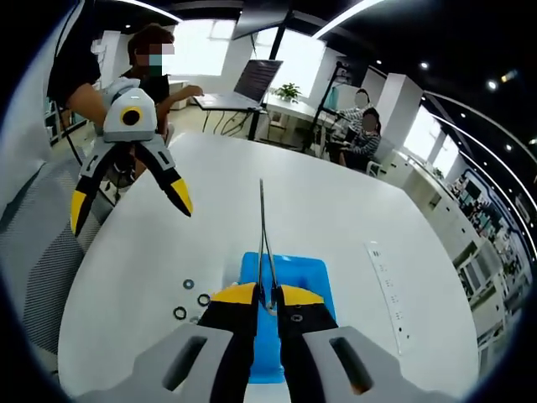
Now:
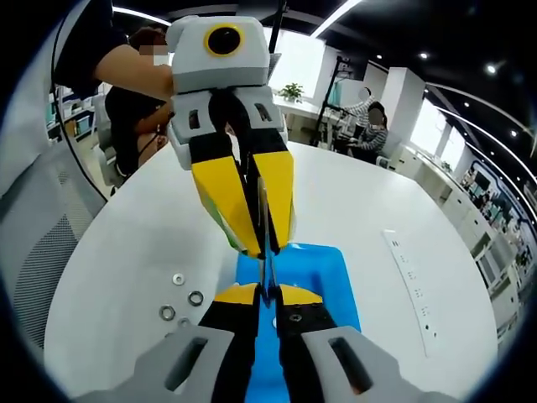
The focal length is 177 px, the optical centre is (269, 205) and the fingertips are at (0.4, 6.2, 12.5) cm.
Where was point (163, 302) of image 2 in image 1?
[176, 304]
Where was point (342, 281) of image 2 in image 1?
[324, 288]
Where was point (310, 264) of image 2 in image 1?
[297, 273]
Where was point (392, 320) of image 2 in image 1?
[367, 322]
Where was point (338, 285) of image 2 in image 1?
[320, 292]
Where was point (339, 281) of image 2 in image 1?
[321, 288]
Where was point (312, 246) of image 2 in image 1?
[299, 258]
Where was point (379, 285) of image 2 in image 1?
[357, 291]
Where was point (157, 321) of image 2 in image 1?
[170, 320]
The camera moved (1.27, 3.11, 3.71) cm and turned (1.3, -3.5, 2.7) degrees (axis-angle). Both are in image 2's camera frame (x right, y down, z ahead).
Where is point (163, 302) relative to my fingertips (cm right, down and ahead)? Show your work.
Match in image 1: (176, 304)
Lens distortion: too large to triangulate
Depth ≈ 15.2 cm
Right of the camera ≈ -11.9 cm
Down from the camera ≈ 11.0 cm
Offset = (right, down, depth) − fingertips = (-11.9, 11.0, 15.2) − (0.4, 6.2, 12.5) = (-12.3, 4.8, 2.7) cm
Would closing now pinch that exact spot? no
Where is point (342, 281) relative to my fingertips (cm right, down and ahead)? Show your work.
Match in image 1: (324, 288)
Lens distortion: too large to triangulate
Depth ≈ 17.4 cm
Right of the camera ≈ 8.3 cm
Down from the camera ≈ 8.6 cm
Offset = (right, down, depth) − fingertips = (8.3, 8.6, 17.4) − (0.4, 6.2, 12.5) = (7.9, 2.4, 4.9) cm
Would closing now pinch that exact spot? no
